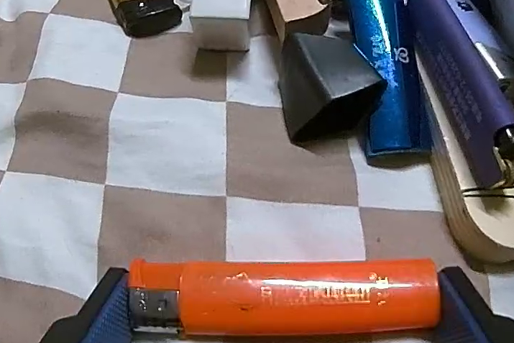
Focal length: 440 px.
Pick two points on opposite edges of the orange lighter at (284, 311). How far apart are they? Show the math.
Real size ≈ 2.0 cm
Edges: (284, 262), (284, 338)
Apparent size = 338 - 262 = 76 px
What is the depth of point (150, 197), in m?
0.132
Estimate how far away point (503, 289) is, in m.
0.120
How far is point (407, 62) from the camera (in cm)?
14.5
